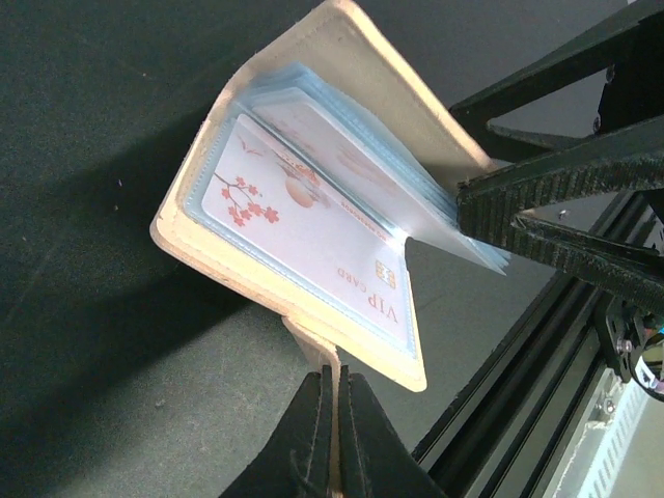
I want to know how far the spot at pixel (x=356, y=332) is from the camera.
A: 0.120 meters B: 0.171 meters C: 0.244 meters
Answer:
A: 0.120 meters
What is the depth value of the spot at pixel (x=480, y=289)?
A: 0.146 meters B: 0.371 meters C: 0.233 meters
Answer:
C: 0.233 meters
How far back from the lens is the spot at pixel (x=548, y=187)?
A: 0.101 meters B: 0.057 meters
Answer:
A: 0.101 meters
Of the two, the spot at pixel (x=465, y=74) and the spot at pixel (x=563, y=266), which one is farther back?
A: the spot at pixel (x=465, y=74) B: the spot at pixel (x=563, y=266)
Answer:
A: the spot at pixel (x=465, y=74)
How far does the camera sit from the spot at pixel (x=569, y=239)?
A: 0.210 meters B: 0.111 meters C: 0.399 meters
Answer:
B: 0.111 meters
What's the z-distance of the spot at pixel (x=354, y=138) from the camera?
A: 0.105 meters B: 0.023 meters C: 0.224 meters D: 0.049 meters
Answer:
A: 0.105 meters
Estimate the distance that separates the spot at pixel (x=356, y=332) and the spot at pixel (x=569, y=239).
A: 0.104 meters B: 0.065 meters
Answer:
B: 0.065 meters
